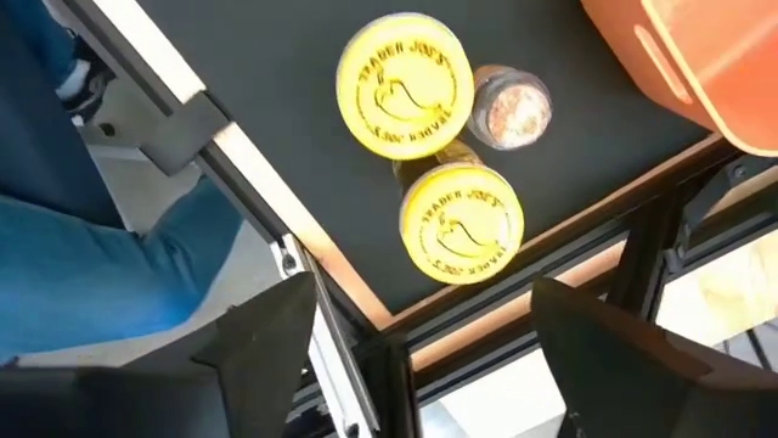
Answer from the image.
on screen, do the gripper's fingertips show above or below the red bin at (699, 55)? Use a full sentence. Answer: In the photo, the gripper's fingertips are below the red bin at (699, 55).
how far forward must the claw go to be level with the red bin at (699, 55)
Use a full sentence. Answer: The forward offset of the red bin at (699, 55) from the gripper's fingertips along the gripper's pointing direction is 15.4 cm.
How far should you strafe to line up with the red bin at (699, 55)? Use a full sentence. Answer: With respect to the gripper tips, the lateral displacement of the red bin at (699, 55) is 17.1 cm to the right.
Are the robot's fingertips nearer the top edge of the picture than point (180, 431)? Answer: Yes.
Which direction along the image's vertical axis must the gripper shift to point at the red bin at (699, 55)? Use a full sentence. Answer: Aiming the end effector at the red bin at (699, 55) requires, in the camera image, a move up.
